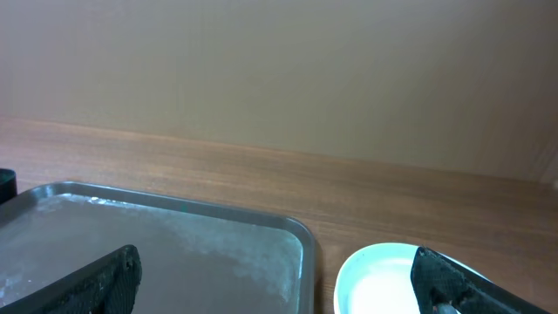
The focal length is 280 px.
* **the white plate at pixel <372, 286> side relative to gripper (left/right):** right
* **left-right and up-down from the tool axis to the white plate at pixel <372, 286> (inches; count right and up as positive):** (4, -7)
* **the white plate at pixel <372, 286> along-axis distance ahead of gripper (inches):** 6
